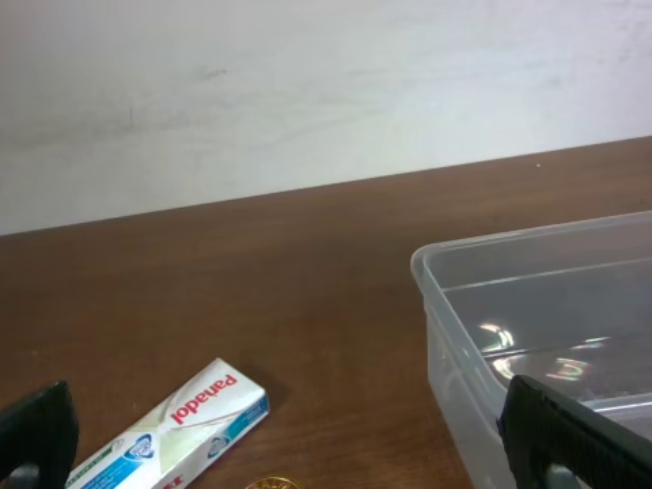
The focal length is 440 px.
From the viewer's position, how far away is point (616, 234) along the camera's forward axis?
0.283 meters

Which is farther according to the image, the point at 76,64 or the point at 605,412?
the point at 76,64

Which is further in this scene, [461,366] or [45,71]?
[45,71]

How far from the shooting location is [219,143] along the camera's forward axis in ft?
1.889

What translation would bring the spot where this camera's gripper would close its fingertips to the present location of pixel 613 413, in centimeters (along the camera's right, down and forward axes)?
(12.0, 3.3, 8.5)

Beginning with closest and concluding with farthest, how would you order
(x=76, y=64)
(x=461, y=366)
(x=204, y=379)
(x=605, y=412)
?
1. (x=605, y=412)
2. (x=461, y=366)
3. (x=204, y=379)
4. (x=76, y=64)

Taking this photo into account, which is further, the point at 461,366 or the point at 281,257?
the point at 281,257

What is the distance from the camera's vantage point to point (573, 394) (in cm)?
29.2

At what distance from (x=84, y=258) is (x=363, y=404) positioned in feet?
1.262

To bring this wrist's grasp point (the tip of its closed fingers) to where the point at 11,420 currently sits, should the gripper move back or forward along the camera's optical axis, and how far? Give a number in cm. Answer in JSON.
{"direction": "back", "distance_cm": 2.4}

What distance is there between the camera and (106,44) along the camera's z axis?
499 millimetres

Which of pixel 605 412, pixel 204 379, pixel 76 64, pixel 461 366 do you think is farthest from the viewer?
pixel 76 64

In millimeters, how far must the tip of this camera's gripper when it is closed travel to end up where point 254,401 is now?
197

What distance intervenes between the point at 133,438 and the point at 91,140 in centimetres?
43.0

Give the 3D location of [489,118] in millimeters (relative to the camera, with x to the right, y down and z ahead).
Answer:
(223, -172, 621)

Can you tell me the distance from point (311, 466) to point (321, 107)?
0.442m

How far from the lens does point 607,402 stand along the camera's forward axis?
0.187 meters

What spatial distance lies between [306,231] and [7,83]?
40.0 cm

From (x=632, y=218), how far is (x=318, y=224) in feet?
1.033

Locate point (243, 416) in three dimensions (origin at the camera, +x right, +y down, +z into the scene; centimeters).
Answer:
(-5.2, 10.7, 27.1)

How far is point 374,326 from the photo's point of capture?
364 millimetres

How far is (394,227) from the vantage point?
50.5 centimetres

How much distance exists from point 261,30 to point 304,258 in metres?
0.282

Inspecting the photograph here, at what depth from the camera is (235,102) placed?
555 millimetres

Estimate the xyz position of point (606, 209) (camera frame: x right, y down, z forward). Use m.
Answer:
(0.302, -0.037, 0.495)

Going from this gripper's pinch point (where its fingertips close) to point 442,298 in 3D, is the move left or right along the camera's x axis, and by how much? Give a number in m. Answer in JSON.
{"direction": "right", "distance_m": 0.068}

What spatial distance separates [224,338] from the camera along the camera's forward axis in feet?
1.198
